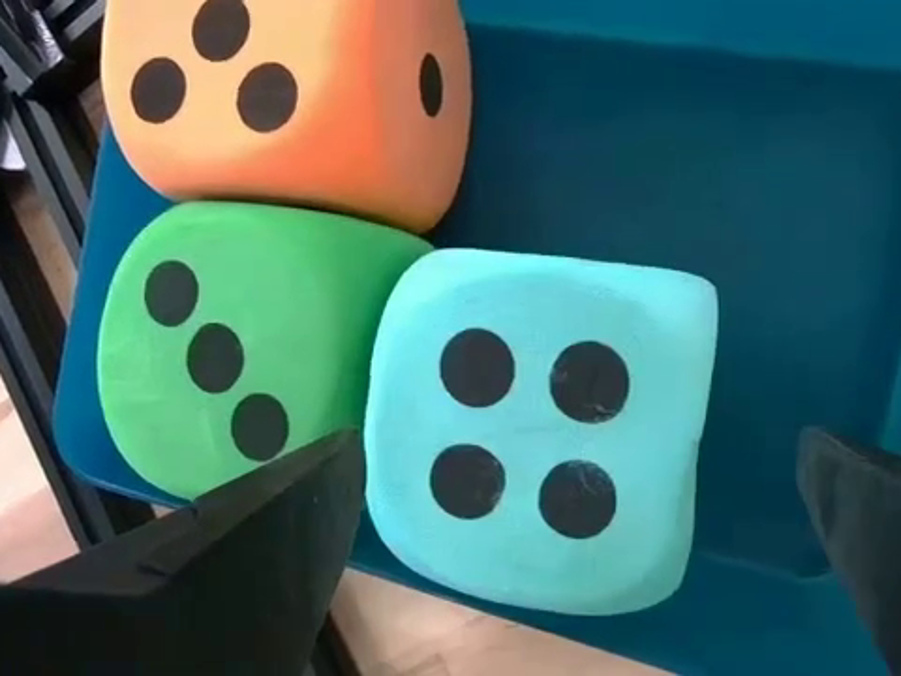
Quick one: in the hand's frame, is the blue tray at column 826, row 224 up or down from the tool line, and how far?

up 1.0 in

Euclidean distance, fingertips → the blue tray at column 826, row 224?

5.2 in

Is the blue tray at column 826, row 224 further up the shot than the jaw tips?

yes

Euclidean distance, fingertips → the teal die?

0.8 in

